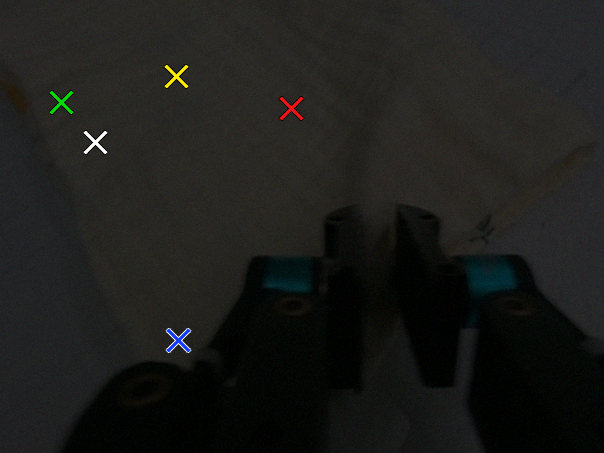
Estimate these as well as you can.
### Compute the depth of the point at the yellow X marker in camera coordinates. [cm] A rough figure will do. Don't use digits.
sixteen centimetres

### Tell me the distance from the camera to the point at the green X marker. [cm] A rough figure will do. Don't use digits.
fifteen centimetres

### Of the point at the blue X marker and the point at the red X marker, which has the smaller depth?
the point at the blue X marker

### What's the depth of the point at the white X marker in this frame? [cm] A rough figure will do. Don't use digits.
fourteen centimetres

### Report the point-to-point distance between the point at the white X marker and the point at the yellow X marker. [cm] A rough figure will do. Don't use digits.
four centimetres

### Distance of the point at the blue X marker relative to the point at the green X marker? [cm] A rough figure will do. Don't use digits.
ten centimetres

